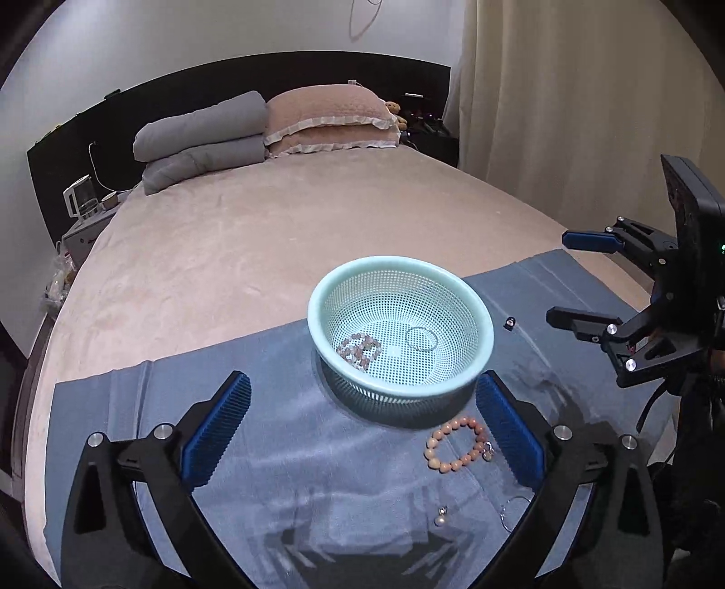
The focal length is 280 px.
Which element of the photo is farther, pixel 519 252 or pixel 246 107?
pixel 246 107

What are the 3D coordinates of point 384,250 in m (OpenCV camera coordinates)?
(0.042, -0.086, 0.529)

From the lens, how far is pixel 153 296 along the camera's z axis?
16.46 inches

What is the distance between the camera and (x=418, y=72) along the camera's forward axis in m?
1.413

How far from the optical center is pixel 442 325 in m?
0.373

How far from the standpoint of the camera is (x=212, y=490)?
0.666 ft

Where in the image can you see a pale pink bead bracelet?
(359, 350)

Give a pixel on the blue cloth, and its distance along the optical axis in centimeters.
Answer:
(281,453), 24.6 centimeters

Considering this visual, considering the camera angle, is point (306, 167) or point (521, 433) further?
point (306, 167)

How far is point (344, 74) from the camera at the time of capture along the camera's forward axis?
127.5cm

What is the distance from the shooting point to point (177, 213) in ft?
2.291

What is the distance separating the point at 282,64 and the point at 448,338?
162.6cm

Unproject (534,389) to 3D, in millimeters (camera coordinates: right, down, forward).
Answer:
(229, 125, 305)

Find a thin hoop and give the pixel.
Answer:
[422, 339]

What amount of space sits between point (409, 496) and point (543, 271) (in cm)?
50.1

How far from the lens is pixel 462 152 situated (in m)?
1.501

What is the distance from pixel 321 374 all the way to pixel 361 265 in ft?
0.478

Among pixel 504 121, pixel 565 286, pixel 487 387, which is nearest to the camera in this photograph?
pixel 487 387

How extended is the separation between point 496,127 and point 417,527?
5.597 ft

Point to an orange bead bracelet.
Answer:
(456,443)

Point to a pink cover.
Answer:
[272, 236]

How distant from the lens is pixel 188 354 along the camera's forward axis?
329 millimetres
